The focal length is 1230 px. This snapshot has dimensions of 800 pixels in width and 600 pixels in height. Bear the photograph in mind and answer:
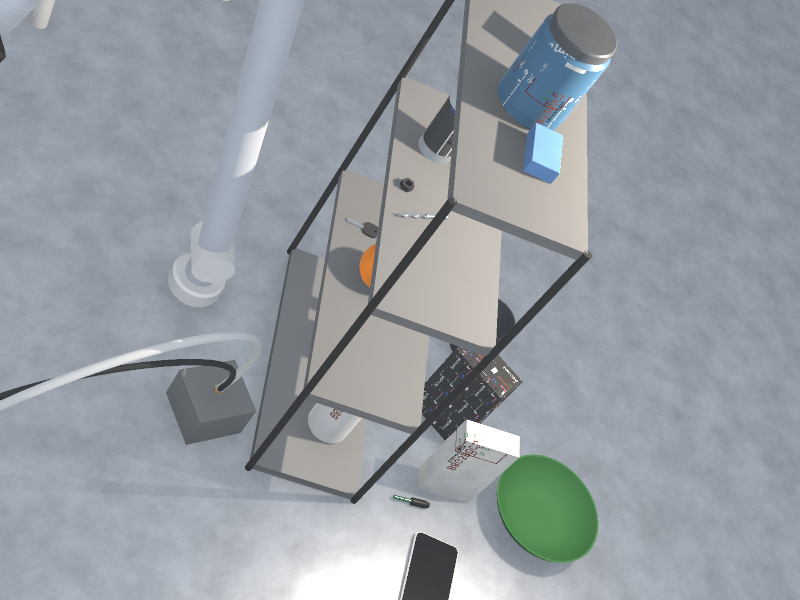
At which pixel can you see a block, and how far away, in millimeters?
(543, 153), 1381 millimeters

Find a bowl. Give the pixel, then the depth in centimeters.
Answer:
(547, 509), 196.9 centimeters

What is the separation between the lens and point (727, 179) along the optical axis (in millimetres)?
2695

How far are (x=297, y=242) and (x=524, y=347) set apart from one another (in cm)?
44.6

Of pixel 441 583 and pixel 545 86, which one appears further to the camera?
pixel 441 583

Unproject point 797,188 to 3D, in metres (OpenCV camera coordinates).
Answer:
(0.902, -0.253, 2.795)

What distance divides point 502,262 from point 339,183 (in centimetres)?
48.6

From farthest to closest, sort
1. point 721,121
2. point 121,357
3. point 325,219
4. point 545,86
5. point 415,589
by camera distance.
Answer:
point 721,121 → point 325,219 → point 415,589 → point 121,357 → point 545,86

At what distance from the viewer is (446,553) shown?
1834mm

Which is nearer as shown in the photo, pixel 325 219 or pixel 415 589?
pixel 415 589

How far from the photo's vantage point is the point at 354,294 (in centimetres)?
174.2

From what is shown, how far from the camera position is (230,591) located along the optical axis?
5.449 ft

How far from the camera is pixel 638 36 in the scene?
2.855m

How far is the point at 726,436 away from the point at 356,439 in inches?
30.05

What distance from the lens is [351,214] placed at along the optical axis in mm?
1825

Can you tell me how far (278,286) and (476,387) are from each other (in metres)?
0.369

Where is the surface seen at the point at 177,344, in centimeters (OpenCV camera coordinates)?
(-27.0, 5.4, 149.7)

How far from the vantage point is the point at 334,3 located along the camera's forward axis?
2.440 metres

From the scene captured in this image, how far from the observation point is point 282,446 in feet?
5.920
